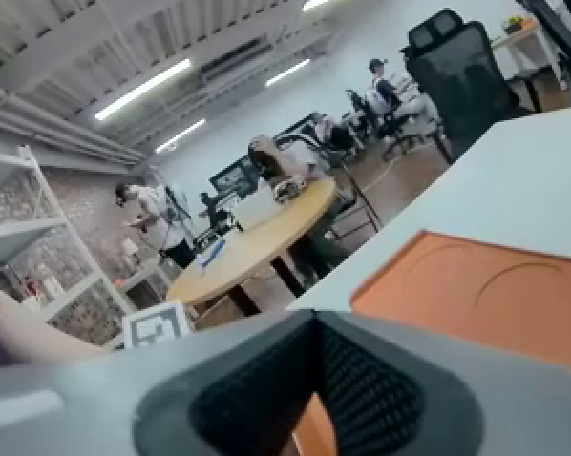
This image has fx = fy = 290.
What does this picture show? A tilted view of a workshop or office with several people at work, seen past a gripper held over a pale tabletop with a flat tray or mat on it.
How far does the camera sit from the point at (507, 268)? 0.30 m
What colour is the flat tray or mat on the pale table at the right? Orange
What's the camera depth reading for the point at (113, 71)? 2.92 m
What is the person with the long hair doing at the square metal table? The table that person is leaning over is a wooden one with rounded ends, not a square metal one.
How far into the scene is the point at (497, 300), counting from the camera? 0.27 m
